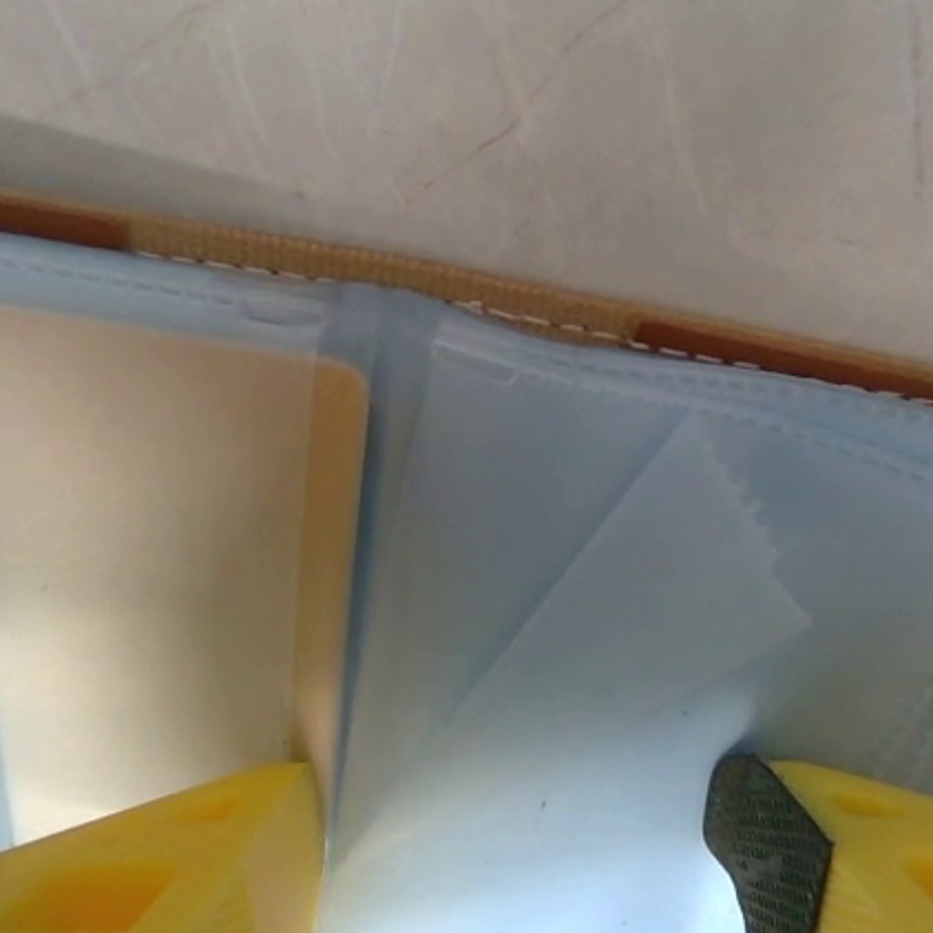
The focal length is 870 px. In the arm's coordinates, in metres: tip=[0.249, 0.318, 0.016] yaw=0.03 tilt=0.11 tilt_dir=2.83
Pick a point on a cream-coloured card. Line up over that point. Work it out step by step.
Cream-coloured card: pixel (111, 542)
Where the gripper would land: (534, 805)
Gap right in the image ≈ -0.038 m
Gap up in the image ≈ 0.033 m
Image right, in the arm's axes = (cos(yaw), sin(yaw)) = (cos(0.03), sin(0.03)) = (1.000, 0.030)
Image up, in the arm's axes = (-sin(yaw), cos(yaw)) = (-0.030, 1.000)
Move = gap right × image right + gap up × image up = -0.038 × (1.000, 0.030) + 0.033 × (-0.030, 1.000) = (-0.039, 0.032) m
Target = tip + move = (0.249, 0.318) + (-0.039, 0.032) = (0.210, 0.350) m
Distance to move = √((-0.039)² + 0.032²) = 0.050 m
Already lined up (within 0.02 m)? 0.050 ≥ 0.02, so no
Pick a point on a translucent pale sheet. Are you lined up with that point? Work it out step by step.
Translucent pale sheet: pixel (575, 697)
Where the gripper would land: (534, 805)
Gap right in the image ≈ 0.005 m
Gap up in the image ≈ 0.018 m
Image right, in the arm's axes = (cos(yaw), sin(yaw)) = (cos(0.03), sin(0.03)) = (1.000, 0.030)
Image up, in the arm's axes = (-sin(yaw), cos(yaw)) = (-0.030, 1.000)
Move = gap right × image right + gap up × image up = 0.005 × (1.000, 0.030) + 0.018 × (-0.030, 1.000) = (0.004, 0.018) m
Target = tip + move = (0.249, 0.318) + (0.004, 0.018) = (0.253, 0.336) m
Distance to move = √(0.004² + 0.018²) = 0.018 m
Lined up (within 0.02 m)? 0.018 < 0.02, so yes
